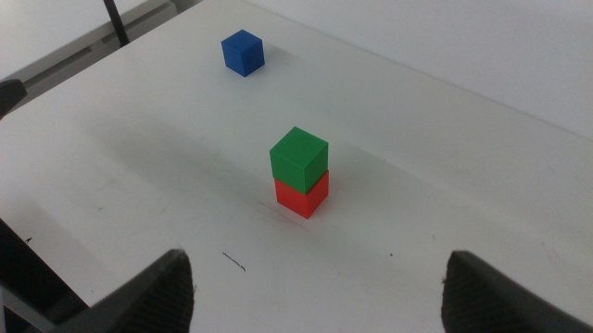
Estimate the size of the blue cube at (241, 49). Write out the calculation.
True size: about 7.1 cm
Edge pixels: (232, 34), (254, 71)
Size in pixels = sqrt((254 - 232)^2 + (71 - 34)^2) = 43 px
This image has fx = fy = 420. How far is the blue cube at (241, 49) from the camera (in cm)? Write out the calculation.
Depth = focal length * true size / size in pixels = 420 * 7.1 / 43 = 69.3 cm
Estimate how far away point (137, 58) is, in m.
0.787
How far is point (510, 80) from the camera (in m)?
0.646
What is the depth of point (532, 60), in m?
0.606
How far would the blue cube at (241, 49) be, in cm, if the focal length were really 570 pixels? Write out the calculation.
Depth = focal length * true size / size in pixels = 570 * 7.1 / 43 = 94.1 cm
